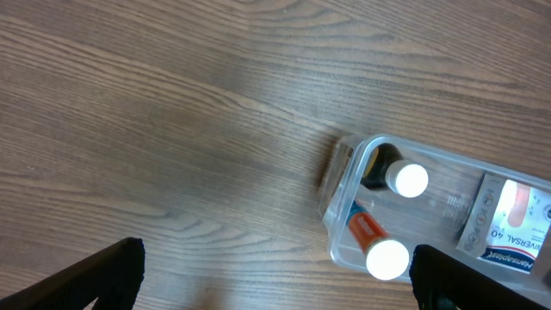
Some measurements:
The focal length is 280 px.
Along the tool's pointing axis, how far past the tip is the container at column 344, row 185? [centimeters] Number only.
15.7
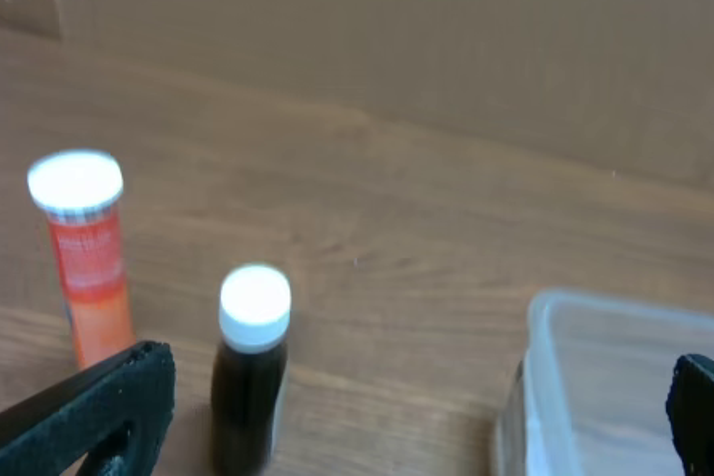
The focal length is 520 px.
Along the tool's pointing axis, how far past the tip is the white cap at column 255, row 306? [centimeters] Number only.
11.0
